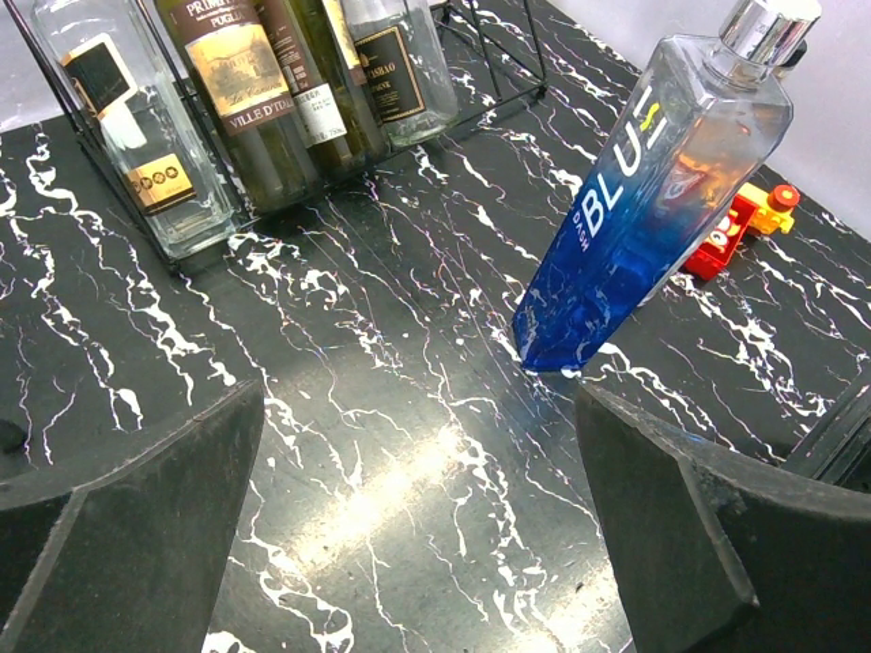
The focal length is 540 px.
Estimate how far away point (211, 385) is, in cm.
42.7
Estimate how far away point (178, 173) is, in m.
0.42
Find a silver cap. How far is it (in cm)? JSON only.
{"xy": [764, 30], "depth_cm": 22.7}
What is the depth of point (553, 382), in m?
0.47
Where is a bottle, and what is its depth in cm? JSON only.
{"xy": [705, 116], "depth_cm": 24.9}
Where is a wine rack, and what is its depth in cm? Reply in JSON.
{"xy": [515, 64], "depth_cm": 71.1}
